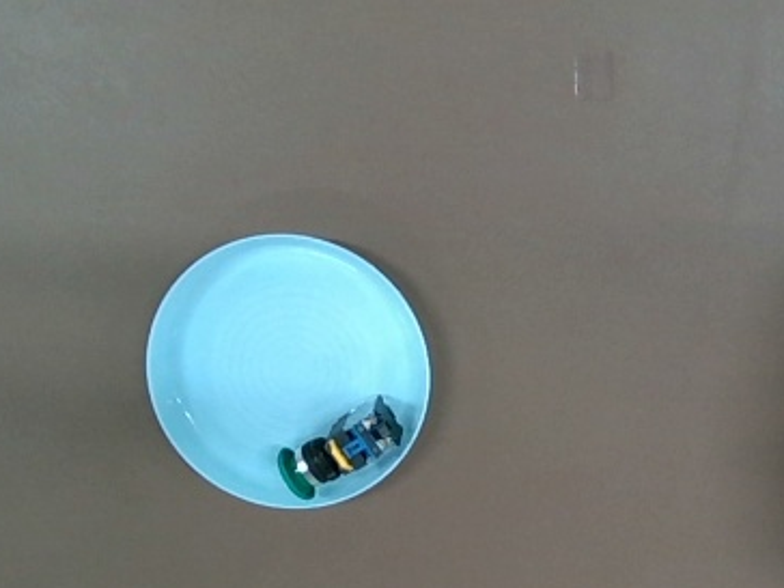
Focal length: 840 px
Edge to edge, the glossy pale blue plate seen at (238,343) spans 18.7 centimeters.
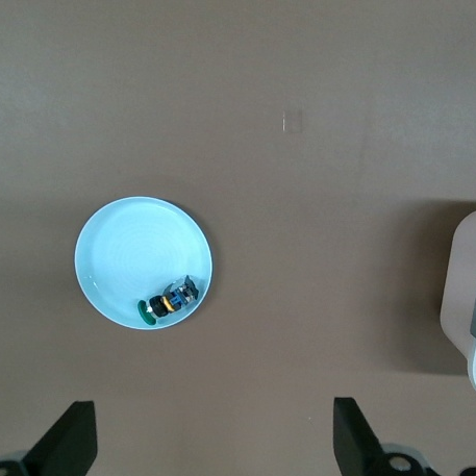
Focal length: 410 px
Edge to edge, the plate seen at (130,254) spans 18.8 centimeters.
